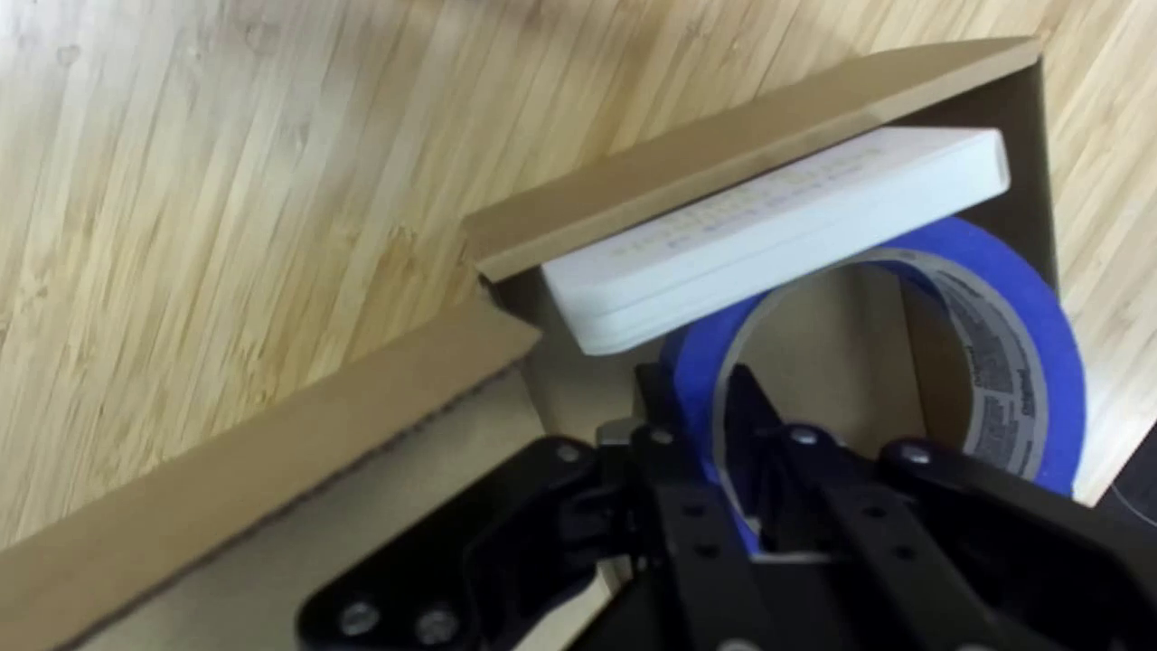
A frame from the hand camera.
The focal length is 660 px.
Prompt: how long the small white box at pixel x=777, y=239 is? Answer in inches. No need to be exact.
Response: 4

